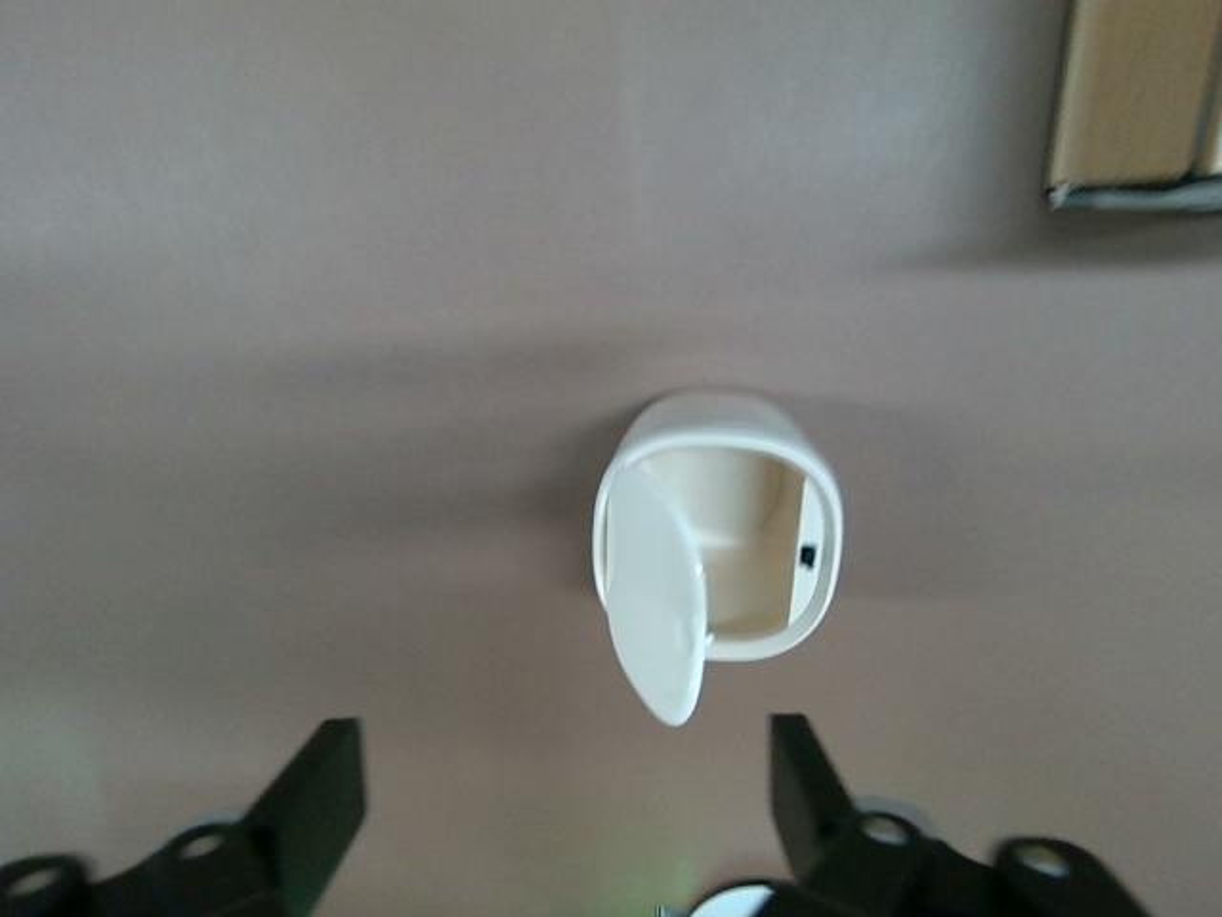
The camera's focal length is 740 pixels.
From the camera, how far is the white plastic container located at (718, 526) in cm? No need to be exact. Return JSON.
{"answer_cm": 52}
